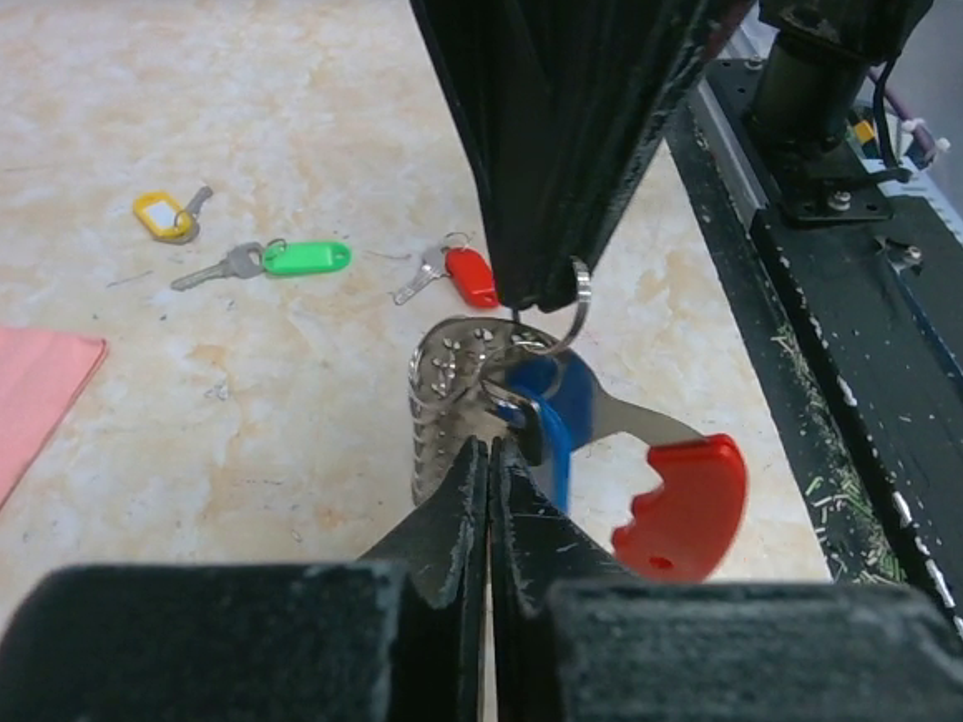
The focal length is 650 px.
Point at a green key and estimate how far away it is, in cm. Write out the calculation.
Position in the image: (288, 259)
Edge pixels: (263, 258), (351, 258)
Span in pixels = 351 - 263 = 88 px
Real span ≈ 4.8 cm
Distance = focal length × real span / span in pixels = 650 × 4.8 / 88 = 35.5 cm
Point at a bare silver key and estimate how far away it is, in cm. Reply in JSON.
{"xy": [243, 264], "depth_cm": 36.1}
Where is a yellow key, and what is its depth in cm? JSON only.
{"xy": [173, 223], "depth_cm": 37.6}
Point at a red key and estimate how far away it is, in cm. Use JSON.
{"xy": [472, 276], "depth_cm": 35.5}
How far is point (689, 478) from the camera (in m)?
0.151
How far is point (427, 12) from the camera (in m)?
0.131
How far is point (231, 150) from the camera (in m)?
0.430
